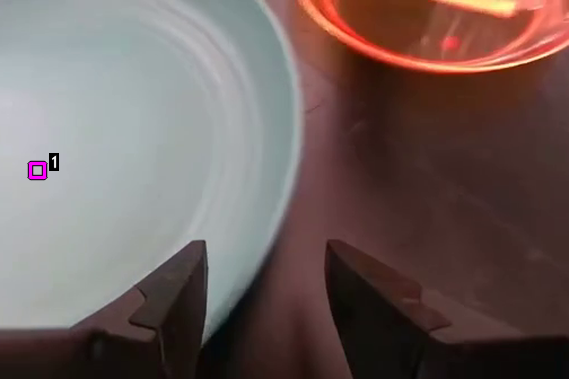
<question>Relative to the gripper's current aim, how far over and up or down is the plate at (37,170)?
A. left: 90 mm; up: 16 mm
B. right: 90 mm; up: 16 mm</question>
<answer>A</answer>
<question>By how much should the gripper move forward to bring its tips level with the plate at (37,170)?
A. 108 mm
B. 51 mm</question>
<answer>B</answer>
